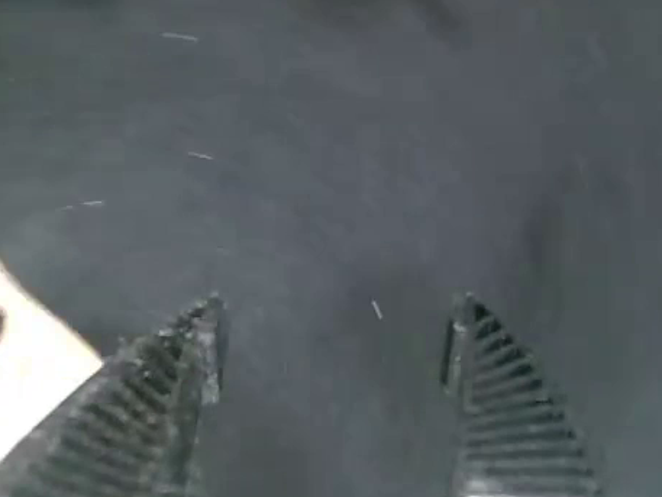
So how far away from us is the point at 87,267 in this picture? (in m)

0.197 m.

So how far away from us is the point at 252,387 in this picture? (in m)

0.224 m.

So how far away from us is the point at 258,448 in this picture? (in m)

0.233 m.

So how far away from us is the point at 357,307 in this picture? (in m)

0.223 m.

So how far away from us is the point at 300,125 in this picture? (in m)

0.199 m.

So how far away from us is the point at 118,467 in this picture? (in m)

0.088 m.

